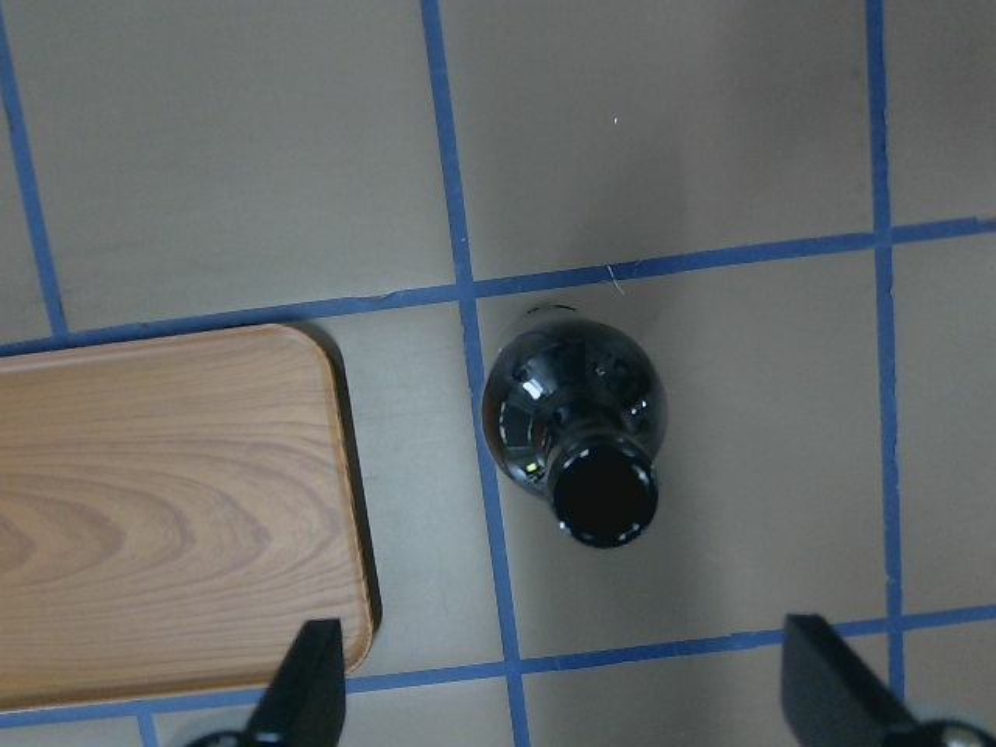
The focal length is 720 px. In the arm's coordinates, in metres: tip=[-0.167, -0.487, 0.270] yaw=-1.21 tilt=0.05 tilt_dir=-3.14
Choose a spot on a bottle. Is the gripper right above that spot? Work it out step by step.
Bottle: at (603, 389)
Going straight down, the gripper lands at: (540, 484)
Error right in the picture ≈ 0.022 m
Error up in the picture ≈ 0.038 m
Picture right, in the arm's axes = (cos(yaw), sin(yaw)) = (cos(-1.21), sin(-1.21)) = (0.353, -0.936)
Picture up, in the arm's axes = (-sin(yaw), cos(yaw)) = (0.936, 0.353)
Move = error right × picture right + error up × picture up = 0.022 × (0.353, -0.936) + 0.038 × (0.936, 0.353) = (0.043, -0.007) m
New position = tip + move = (-0.167, -0.487) + (0.043, -0.007) = (-0.124, -0.494) m
Length of the move = √(0.043² + (-0.007)²) = 0.044 m
Lined up (within 0.02 m)? 0.044 ≥ 0.02, so no
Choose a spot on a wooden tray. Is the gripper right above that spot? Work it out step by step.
Wooden tray: at (178, 520)
Going straight down, the gripper lands at: (540, 484)
Error right in the picture ≈ -0.217 m
Error up in the picture ≈ -0.071 m
Picture right, in the arm's axes = (cos(yaw), sin(yaw)) = (cos(-1.21), sin(-1.21)) = (0.353, -0.936)
Picture up, in the arm's axes = (-sin(yaw), cos(yaw)) = (0.936, 0.353)
Move = error right × picture right + error up × picture up = -0.217 × (0.353, -0.936) + (-0.071) × (0.936, 0.353) = (-0.143, 0.178) m
New position = tip + move = (-0.167, -0.487) + (-0.143, 0.178) = (-0.310, -0.309) m
Length of the move = √((-0.143)² + 0.178²) = 0.228 m
Lined up (within 0.02 m)? 0.228 ≥ 0.02, so no
